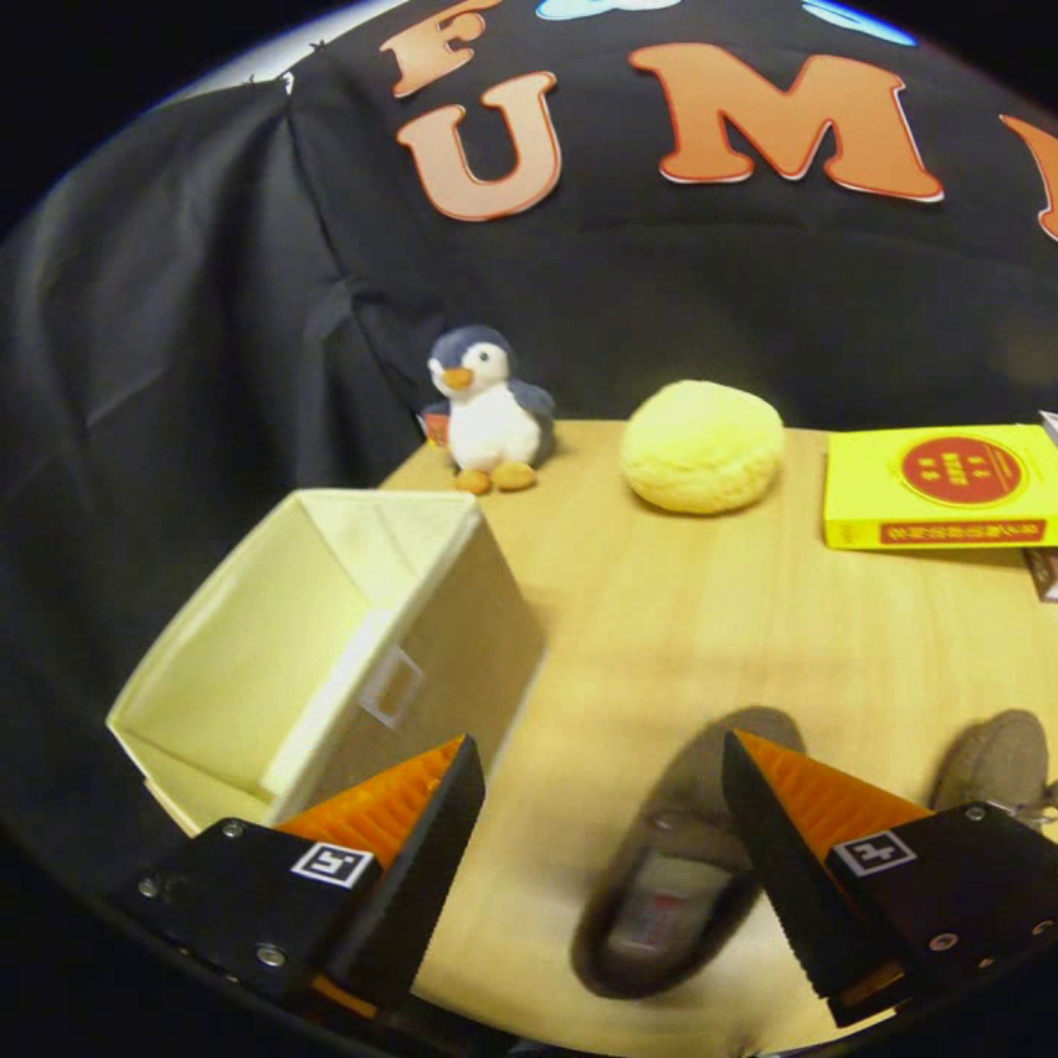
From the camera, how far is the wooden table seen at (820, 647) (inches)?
13.0 inches
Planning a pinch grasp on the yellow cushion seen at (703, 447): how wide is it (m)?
0.159 metres
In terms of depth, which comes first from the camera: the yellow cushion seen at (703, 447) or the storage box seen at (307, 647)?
the storage box
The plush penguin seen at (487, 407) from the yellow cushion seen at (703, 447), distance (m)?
0.257 metres
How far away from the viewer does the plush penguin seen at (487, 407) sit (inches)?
20.4 inches
